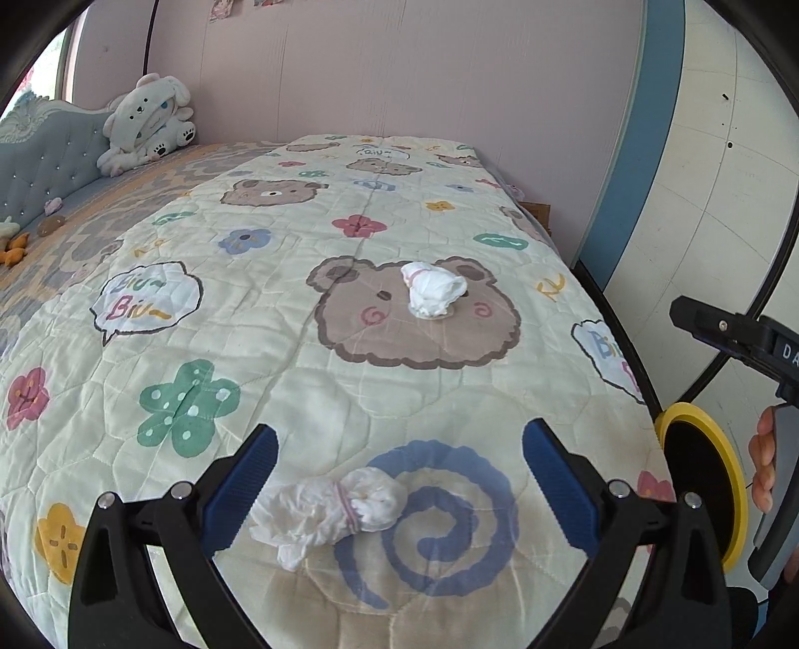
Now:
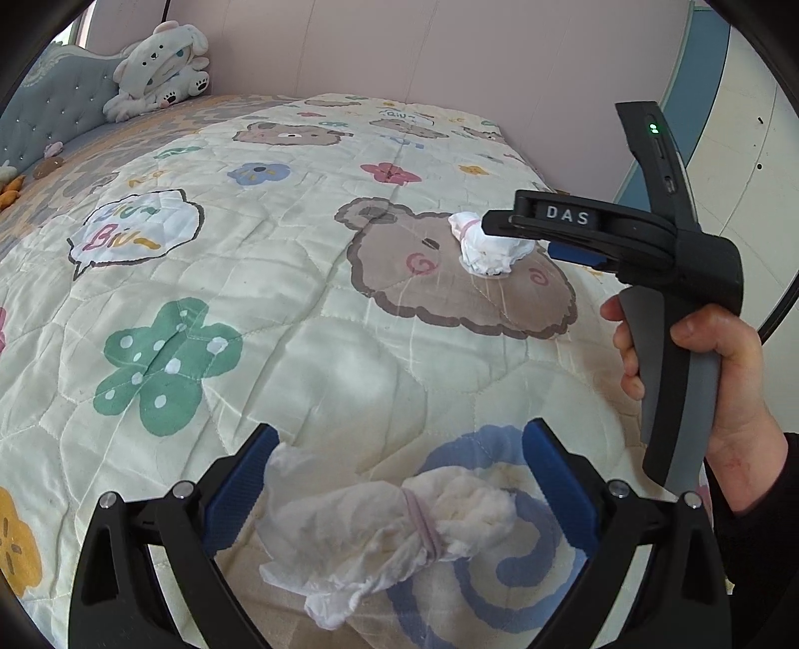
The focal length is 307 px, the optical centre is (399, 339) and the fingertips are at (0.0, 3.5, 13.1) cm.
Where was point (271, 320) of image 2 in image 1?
[259, 373]
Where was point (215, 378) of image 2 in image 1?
[223, 417]
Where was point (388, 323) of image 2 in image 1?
[345, 368]
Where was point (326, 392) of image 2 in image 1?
[299, 423]
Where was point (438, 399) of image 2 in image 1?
[378, 423]
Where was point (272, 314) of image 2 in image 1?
[260, 368]
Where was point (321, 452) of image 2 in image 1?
[295, 462]
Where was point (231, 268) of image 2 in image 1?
[228, 334]
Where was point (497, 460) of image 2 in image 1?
[422, 466]
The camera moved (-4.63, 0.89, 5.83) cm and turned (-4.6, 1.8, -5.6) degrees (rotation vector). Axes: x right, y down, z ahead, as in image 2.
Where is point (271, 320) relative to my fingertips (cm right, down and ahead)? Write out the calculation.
In image 1: (259, 373)
Lens distortion: too large to triangulate
Depth ≈ 16.6 cm
Right of the camera ≈ -7.4 cm
Down from the camera ≈ -1.1 cm
From the fingertips = (right, down, depth) − fingertips = (-7.4, -1.1, 16.6) − (0.0, 3.5, 13.1) = (-7.4, -4.6, 3.5) cm
Between the fingers? no
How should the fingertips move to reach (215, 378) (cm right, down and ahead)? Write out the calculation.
In image 1: (223, 417)
Lens distortion: too large to triangulate
Depth ≈ 13.2 cm
Right of the camera ≈ -9.1 cm
Down from the camera ≈ 1.9 cm
From the fingertips = (right, down, depth) − fingertips = (-9.1, 1.9, 13.2) − (0.0, 3.5, 13.1) = (-9.1, -1.6, 0.1) cm
Between the fingers? no
